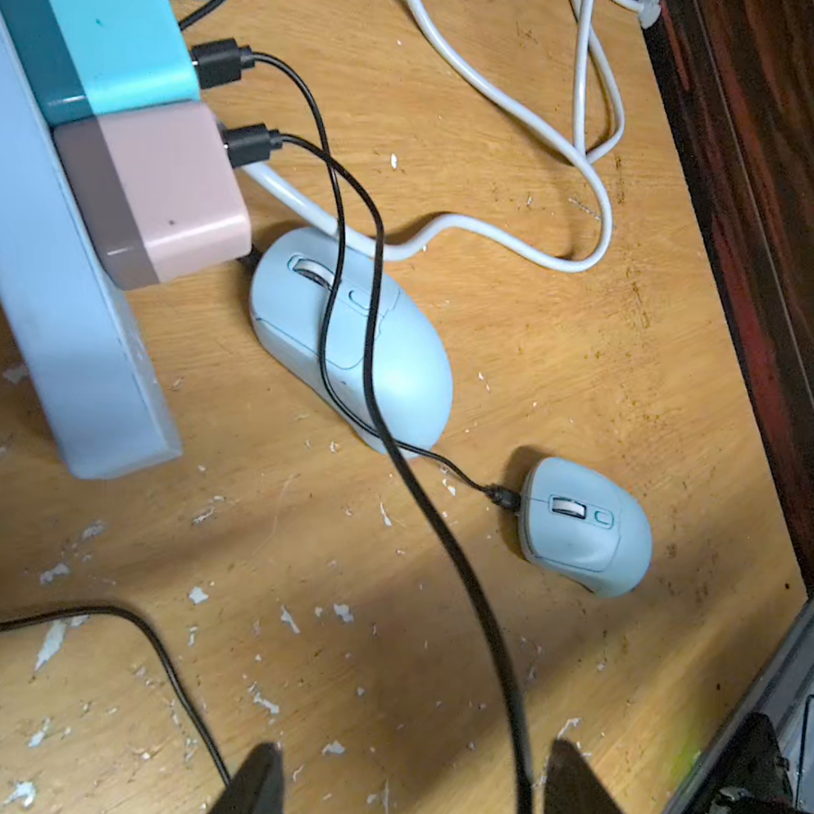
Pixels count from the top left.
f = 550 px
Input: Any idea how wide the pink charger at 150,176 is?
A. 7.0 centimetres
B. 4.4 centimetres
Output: B.
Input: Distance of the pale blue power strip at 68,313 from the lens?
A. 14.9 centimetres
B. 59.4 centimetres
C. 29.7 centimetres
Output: A.
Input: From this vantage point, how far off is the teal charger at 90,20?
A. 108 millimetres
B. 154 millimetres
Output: B.
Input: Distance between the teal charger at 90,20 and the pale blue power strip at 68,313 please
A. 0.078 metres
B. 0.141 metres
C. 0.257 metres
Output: A.
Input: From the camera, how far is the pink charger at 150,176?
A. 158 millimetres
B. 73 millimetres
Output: A.
